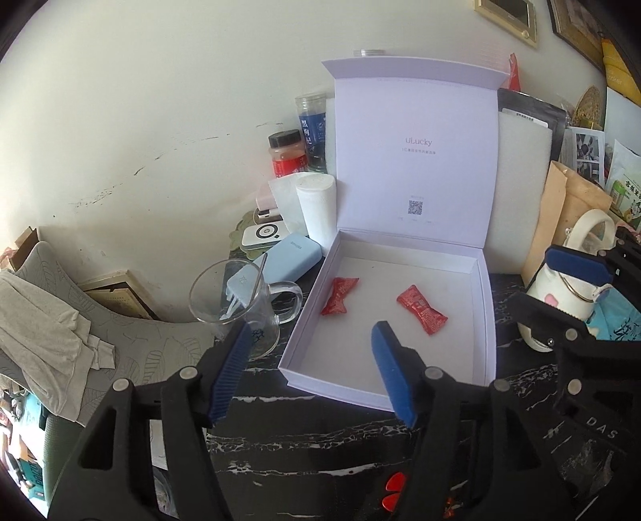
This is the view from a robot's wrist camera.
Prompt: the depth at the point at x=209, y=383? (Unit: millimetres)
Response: Looks like 69 millimetres.

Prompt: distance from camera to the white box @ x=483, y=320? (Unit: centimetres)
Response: About 23.9 centimetres.

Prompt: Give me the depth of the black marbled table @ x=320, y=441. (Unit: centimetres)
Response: It's 21.0 centimetres away.

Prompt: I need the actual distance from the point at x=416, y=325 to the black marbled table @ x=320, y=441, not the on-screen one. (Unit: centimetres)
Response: About 18.4 centimetres.

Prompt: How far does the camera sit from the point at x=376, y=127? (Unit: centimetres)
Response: The depth is 27.9 centimetres.

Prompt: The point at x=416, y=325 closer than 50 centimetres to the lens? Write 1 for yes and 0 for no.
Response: 1

